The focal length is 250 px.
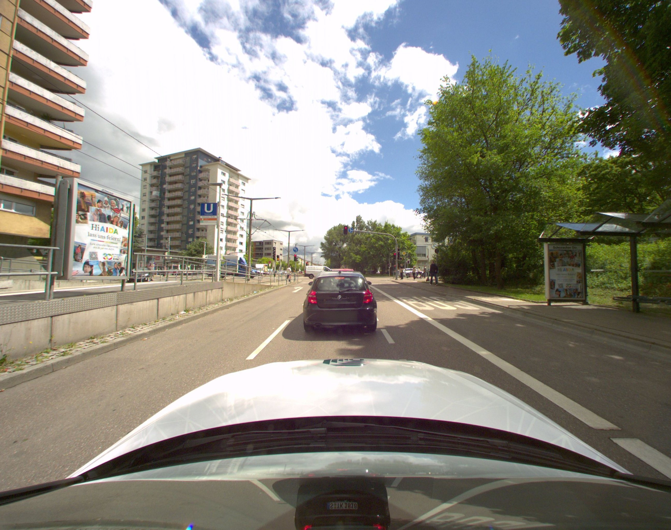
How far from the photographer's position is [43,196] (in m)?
21.8

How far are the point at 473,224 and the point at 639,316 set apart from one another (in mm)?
7929

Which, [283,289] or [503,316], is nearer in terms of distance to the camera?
[503,316]

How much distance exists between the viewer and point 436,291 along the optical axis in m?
14.5

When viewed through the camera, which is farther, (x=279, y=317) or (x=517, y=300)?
(x=517, y=300)

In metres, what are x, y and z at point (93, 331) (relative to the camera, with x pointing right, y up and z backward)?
(-4.88, -1.32, -4.96)

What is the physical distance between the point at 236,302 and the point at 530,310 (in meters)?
10.4

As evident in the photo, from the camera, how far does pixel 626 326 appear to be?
5493mm

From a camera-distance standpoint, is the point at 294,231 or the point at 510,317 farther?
the point at 294,231

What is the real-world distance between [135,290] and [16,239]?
91.4ft

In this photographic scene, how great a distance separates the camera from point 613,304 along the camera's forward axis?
31.4ft

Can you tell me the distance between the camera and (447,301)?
11.0 metres

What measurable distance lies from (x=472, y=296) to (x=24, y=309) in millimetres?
13079

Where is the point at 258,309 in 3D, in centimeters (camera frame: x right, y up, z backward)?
(-298, -164, -912)

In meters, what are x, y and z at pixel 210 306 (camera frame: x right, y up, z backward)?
(-4.60, -1.51, -8.89)

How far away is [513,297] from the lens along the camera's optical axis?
429 inches

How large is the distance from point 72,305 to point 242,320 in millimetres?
3426

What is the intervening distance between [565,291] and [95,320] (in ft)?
44.3

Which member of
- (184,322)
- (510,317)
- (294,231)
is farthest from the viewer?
(294,231)

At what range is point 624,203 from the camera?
2159 centimetres

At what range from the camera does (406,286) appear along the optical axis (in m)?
19.7

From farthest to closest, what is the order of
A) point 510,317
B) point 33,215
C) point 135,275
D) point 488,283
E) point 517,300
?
point 33,215, point 488,283, point 517,300, point 510,317, point 135,275

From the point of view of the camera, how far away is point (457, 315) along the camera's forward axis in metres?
7.71
